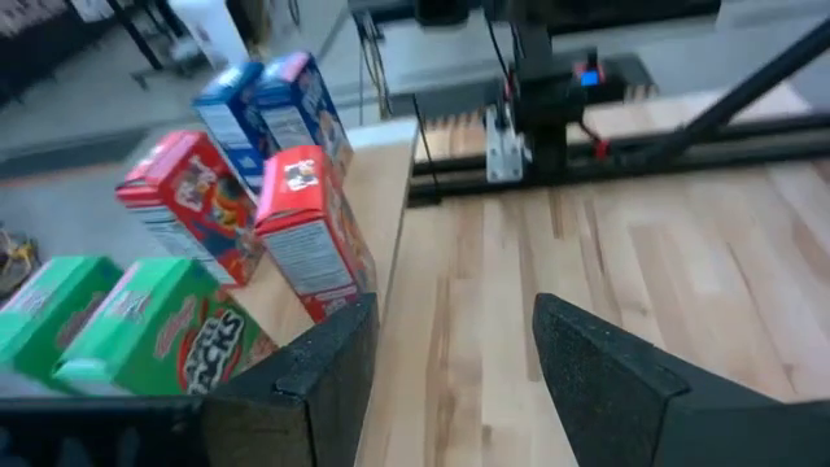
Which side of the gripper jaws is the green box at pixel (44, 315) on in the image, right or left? left
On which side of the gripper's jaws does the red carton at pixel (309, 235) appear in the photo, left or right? left
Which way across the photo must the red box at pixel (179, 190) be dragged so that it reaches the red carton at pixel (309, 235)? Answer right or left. right
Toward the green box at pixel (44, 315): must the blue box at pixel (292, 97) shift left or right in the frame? left
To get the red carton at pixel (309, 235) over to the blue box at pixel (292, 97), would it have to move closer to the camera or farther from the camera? farther
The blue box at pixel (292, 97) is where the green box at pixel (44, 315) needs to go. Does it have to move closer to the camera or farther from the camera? farther
